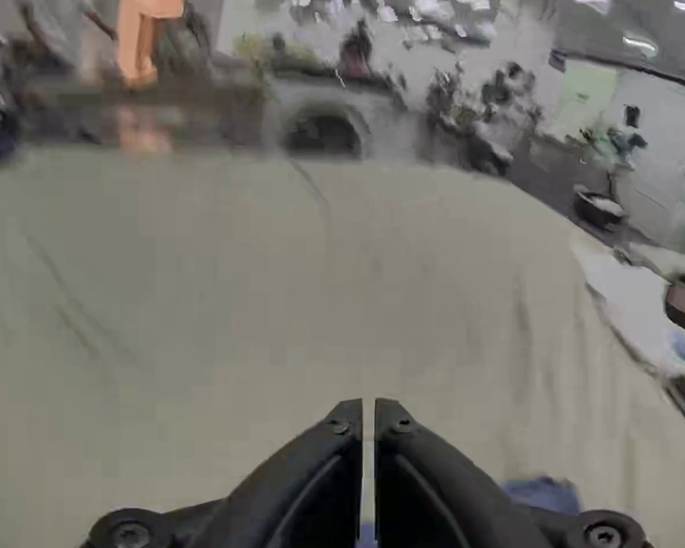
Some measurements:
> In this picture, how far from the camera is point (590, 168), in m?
Approx. 3.534 metres.
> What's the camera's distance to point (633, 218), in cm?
Approx. 313.7 centimetres.
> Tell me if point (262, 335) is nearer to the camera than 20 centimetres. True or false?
False.
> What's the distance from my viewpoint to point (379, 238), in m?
Approx. 0.574 metres.
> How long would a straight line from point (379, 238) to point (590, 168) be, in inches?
Approx. 182.9 inches.
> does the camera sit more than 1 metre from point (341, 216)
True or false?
False.
